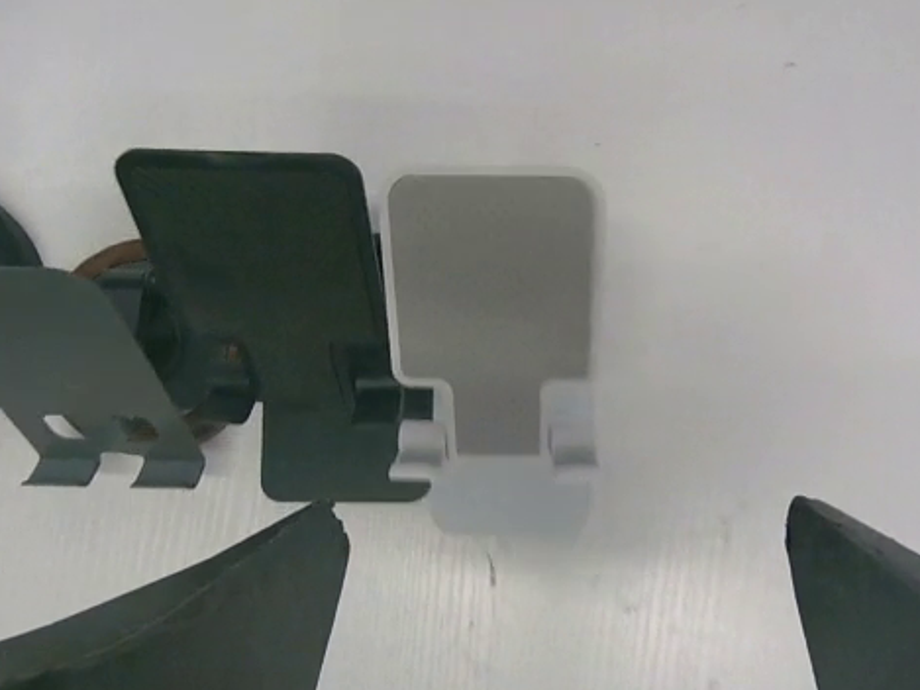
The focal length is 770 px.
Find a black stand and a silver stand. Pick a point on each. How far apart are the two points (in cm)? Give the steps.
Black stand: at (248, 240), depth: about 22.4 cm
Silver stand: at (491, 298), depth: about 22.8 cm
Gap in the image plane: about 7.3 cm
Depth gap = 22.8 - 22.4 = 0.4 cm
Total distance = sqrt(gap in the image plane^2 + depth gap^2) = sqrt(7.3^2 + 0.4^2) = 7.3 cm
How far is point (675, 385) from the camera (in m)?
0.33
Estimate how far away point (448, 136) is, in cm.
33.9
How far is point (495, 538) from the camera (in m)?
0.33
